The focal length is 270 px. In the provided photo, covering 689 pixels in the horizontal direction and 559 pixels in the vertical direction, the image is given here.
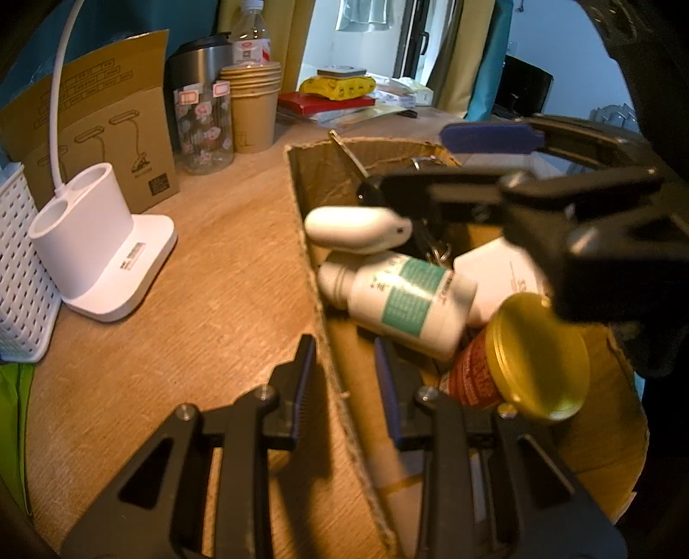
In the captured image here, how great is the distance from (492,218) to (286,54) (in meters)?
0.491

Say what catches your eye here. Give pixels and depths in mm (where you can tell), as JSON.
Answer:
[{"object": "floral bottle", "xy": [204, 125], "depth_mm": 210}, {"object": "gold-lidded jar", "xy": [538, 357], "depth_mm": 73}, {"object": "white earbud case", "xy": [355, 227], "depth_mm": 115}, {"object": "open cardboard box", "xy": [310, 275]}, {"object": "green label", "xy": [400, 296], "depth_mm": 114}]

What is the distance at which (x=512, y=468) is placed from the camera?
4.3 cm

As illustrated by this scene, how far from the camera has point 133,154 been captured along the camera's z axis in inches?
6.43

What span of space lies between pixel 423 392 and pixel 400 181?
2.76 inches

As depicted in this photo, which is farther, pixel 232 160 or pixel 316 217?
pixel 232 160

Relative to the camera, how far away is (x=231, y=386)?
119 millimetres

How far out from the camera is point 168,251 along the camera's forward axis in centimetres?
16.8

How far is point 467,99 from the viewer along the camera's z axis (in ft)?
2.851

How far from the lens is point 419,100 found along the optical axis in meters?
0.550

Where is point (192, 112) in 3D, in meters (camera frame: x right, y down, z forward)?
(-0.150, -0.166, 0.194)

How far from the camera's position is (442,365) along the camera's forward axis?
0.422 ft

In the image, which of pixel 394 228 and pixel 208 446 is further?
pixel 394 228

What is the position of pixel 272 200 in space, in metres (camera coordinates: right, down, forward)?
(-0.063, -0.070, 0.227)

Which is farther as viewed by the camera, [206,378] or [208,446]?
[206,378]

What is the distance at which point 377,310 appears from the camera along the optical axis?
0.392 ft

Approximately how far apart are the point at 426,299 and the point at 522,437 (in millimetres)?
69

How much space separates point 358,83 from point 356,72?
2.2 cm
